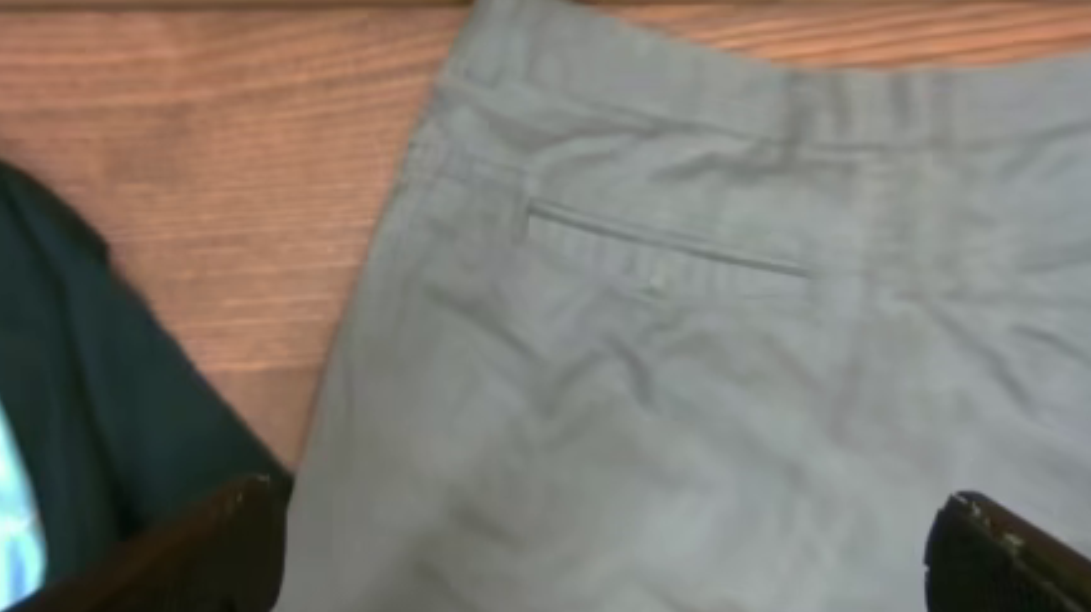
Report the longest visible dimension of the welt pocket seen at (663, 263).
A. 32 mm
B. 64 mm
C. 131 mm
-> C. 131 mm
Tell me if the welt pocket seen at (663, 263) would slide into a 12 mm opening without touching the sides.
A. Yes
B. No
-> B. No
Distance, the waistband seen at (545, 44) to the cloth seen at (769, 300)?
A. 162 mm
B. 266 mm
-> A. 162 mm
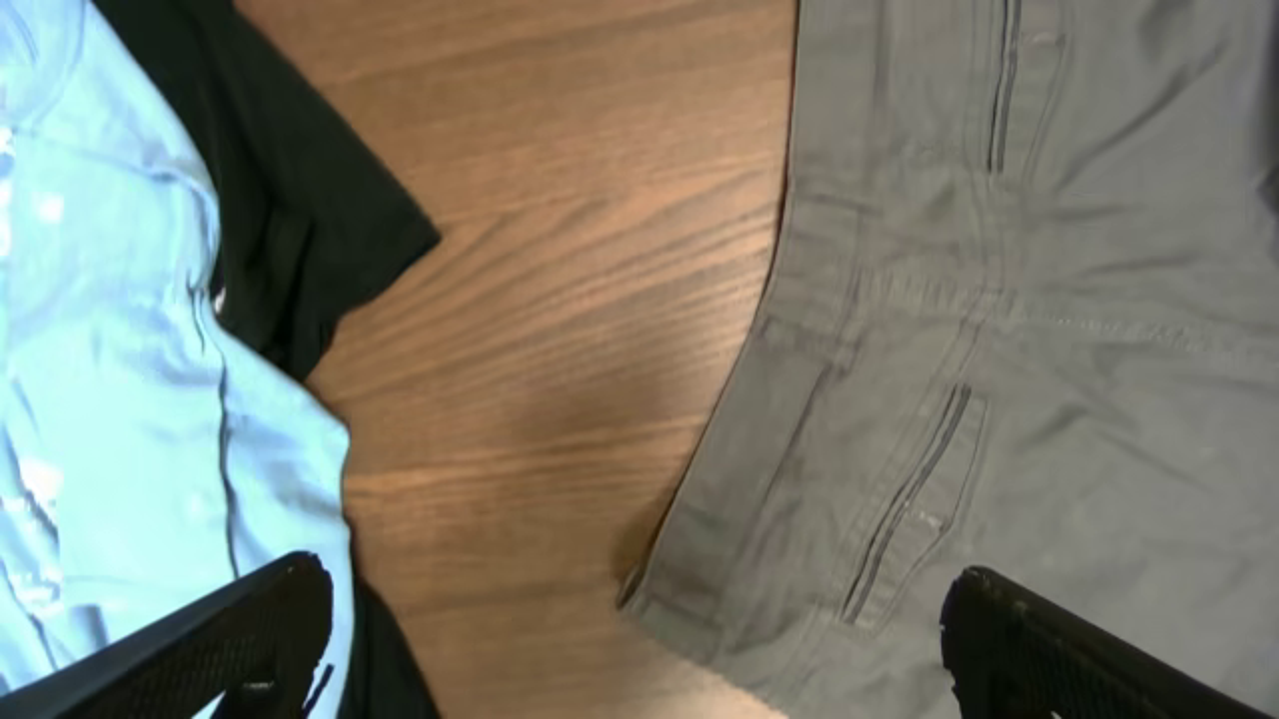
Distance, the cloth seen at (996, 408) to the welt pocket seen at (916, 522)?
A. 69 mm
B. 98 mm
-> A. 69 mm
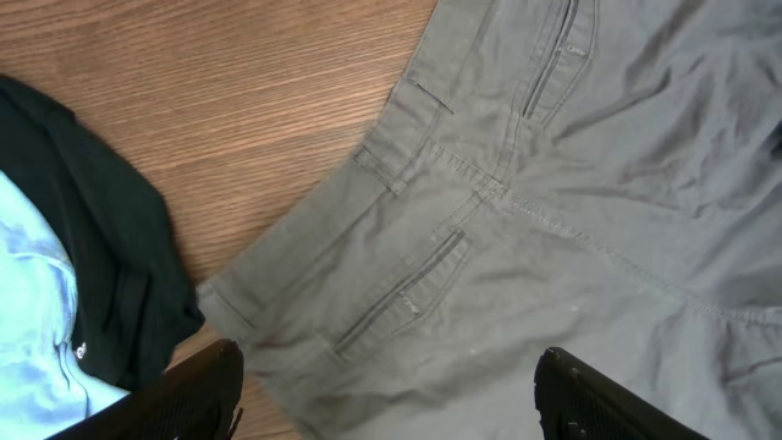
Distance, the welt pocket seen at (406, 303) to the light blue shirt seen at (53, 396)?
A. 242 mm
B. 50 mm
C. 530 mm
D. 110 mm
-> A. 242 mm
